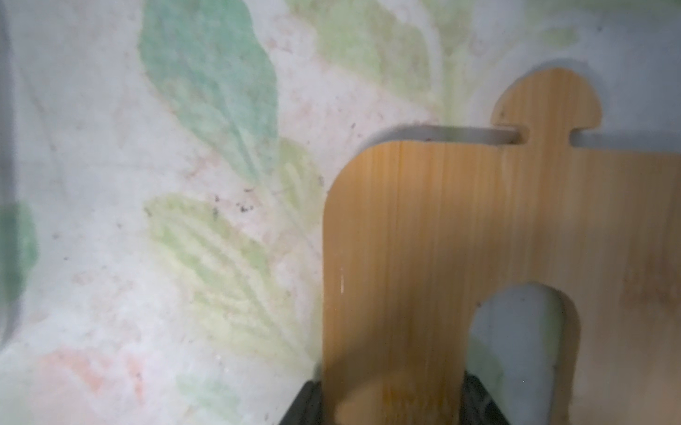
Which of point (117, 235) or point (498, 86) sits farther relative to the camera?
point (117, 235)

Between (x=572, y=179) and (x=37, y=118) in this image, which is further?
(x=37, y=118)

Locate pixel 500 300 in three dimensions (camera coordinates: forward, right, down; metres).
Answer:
(0.085, 0.046, 0.024)

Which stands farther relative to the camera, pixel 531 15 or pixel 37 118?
pixel 37 118

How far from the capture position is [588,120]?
2.78 inches

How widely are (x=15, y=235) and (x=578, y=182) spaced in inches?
6.06

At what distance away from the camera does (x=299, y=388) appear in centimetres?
9.9

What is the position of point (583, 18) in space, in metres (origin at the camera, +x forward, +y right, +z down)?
(0.071, 0.061, -0.045)

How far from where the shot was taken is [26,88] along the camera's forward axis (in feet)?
0.309

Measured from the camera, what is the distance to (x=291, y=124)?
8.6 centimetres

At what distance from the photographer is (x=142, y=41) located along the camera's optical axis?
0.087 metres

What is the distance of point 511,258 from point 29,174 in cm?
13.2

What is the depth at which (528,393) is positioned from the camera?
0.292 ft

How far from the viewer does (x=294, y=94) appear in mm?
84

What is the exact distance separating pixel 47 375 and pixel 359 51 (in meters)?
0.130

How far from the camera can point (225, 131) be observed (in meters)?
0.089

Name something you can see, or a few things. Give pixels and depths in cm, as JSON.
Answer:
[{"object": "bamboo lid", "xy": [537, 212], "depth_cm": 7.4}]

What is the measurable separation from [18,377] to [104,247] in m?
0.051
